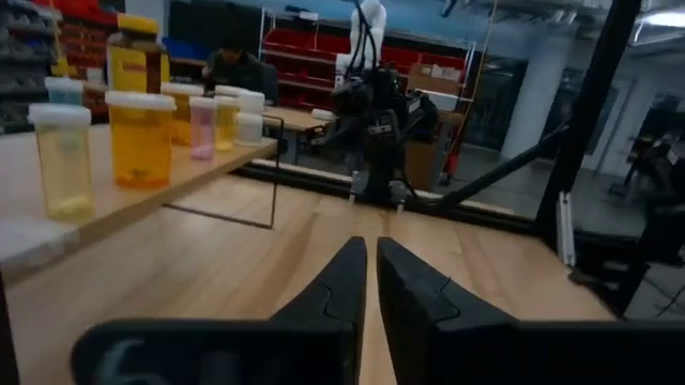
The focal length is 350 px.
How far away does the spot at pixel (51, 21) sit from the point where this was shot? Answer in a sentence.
The camera is separated from the spot at pixel (51, 21) by 3397 mm.
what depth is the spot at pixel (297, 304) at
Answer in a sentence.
From the lens, the spot at pixel (297, 304) is about 65 mm away.
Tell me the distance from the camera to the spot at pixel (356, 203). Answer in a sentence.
The camera is separated from the spot at pixel (356, 203) by 762 mm.
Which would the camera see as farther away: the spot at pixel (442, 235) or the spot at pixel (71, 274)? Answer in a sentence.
Of the spot at pixel (442, 235) and the spot at pixel (71, 274), the one with the larger depth is the spot at pixel (442, 235).
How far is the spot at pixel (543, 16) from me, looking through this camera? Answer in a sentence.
In camera coordinates, the spot at pixel (543, 16) has a depth of 4808 mm.
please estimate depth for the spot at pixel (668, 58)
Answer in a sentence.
The spot at pixel (668, 58) appears at a camera distance of 4446 mm.
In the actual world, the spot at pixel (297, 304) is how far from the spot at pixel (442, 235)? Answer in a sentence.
The spot at pixel (297, 304) and the spot at pixel (442, 235) sit about 635 mm from each other.
